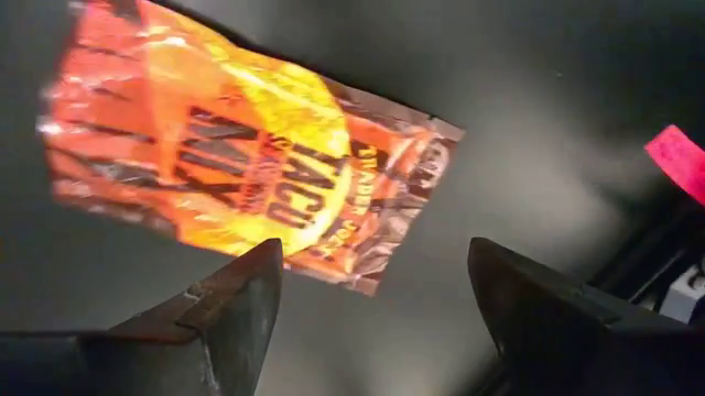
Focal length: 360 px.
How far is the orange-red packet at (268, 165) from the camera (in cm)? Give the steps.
Real size ~ 14.2 cm
Edges: (54, 80), (411, 222)
Size in pixels = sqrt((411 - 54)**2 + (222 - 80)**2) = 384 px
Depth = focal length * real size / size in pixels = 360 * 14.2 / 384 = 13.3 cm
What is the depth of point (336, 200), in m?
0.141
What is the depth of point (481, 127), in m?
0.139
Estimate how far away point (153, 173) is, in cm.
13.4
